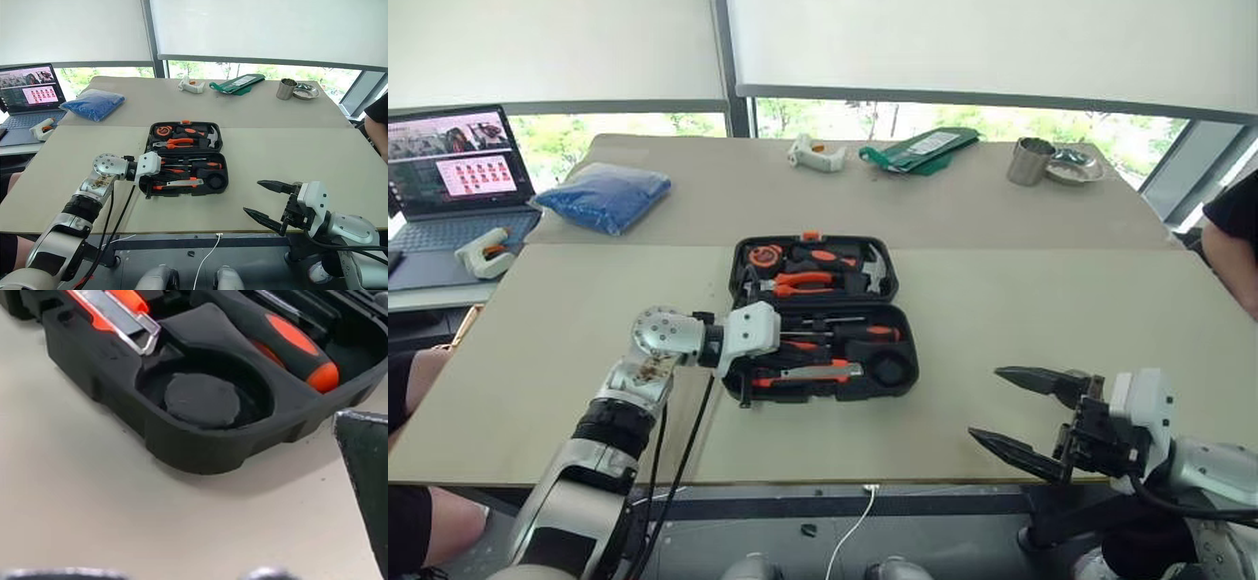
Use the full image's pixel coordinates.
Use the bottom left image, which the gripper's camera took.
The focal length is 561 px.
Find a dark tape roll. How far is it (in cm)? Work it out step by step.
Position in the image: (201, 396)
Endpoints: (165, 401), (239, 401)
Apparent size = 239 − 165 = 74 px
Physical size ≈ 3.2 cm
Distance from the camera = focal length × physical size ÷ apparent size = 561 × 3.2 ÷ 74 = 24.3 cm
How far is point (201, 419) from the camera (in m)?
0.232
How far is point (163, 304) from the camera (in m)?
0.291
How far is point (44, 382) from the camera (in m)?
0.263
